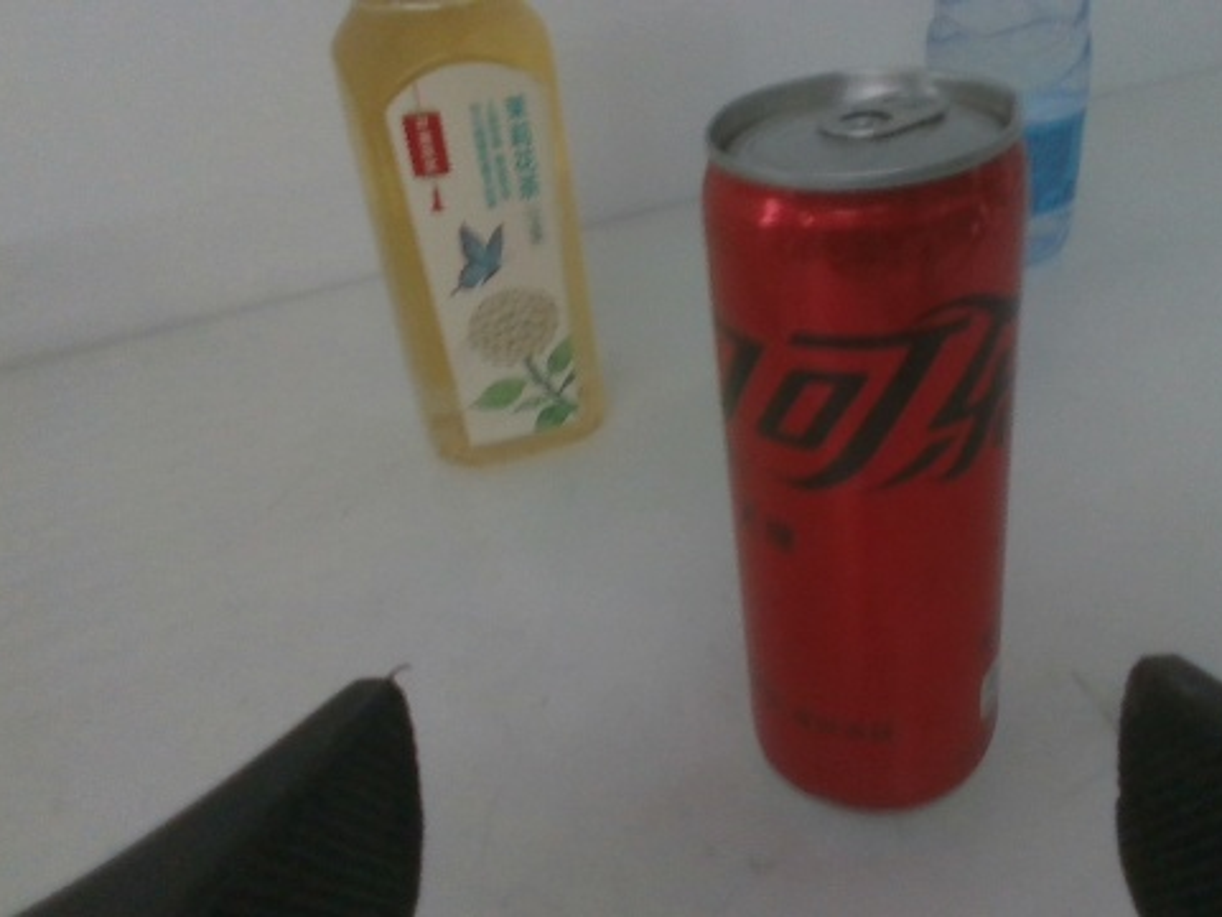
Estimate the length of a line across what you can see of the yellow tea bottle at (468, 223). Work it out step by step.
True size ≈ 5.8 cm
Endpoints: (381, 239), (574, 205)
Size in pixels = √((574 - 381)² + (239 - 205)²) = 196 px
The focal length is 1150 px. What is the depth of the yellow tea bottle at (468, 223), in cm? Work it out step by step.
Distance from the camera = focal length · true size / size in pixels = 1150 · 5.8 / 196 = 34.0 cm
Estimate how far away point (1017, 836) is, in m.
0.258
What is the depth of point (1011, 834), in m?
0.258
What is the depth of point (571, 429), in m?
0.391
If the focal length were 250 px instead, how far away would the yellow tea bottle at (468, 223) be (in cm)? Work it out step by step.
Distance from the camera = focal length · true size / size in pixels = 250 · 5.8 / 196 = 7.4 cm
